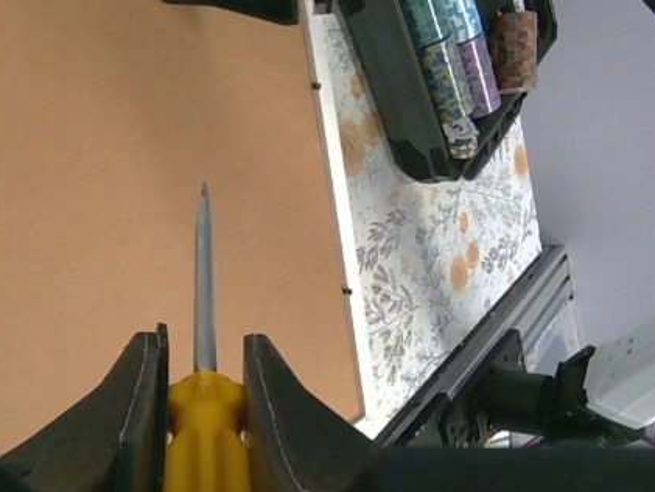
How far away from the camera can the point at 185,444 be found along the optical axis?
0.323ft

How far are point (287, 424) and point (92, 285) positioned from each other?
0.262 m

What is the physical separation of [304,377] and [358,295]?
9.8 cm

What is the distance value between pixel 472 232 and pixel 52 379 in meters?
0.522

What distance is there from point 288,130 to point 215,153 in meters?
0.077

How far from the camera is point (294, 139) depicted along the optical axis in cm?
47.1

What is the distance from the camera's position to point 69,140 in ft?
1.044

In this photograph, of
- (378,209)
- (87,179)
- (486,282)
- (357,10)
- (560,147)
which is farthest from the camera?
(560,147)

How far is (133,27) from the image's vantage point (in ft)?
1.162

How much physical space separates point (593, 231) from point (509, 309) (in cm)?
21.1

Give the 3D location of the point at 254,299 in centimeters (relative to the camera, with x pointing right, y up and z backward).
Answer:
(-4.8, -3.4, -42.7)

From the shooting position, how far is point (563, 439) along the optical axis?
66.9 cm

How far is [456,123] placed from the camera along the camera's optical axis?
59.6 cm

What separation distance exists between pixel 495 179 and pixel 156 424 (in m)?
0.733

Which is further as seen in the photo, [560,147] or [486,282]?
[560,147]

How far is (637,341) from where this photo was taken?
1.918 feet

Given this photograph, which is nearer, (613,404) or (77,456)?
(77,456)

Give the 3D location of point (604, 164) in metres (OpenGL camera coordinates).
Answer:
(0.340, 0.102, -0.904)

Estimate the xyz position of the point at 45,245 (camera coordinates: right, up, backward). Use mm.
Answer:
(-135, 1, -305)

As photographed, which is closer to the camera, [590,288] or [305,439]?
[305,439]

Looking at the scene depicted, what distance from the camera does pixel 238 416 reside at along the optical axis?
0.108 metres

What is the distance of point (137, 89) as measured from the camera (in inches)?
13.96

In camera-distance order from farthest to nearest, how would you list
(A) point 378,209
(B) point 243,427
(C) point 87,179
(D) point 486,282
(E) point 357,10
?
1. (D) point 486,282
2. (A) point 378,209
3. (E) point 357,10
4. (C) point 87,179
5. (B) point 243,427
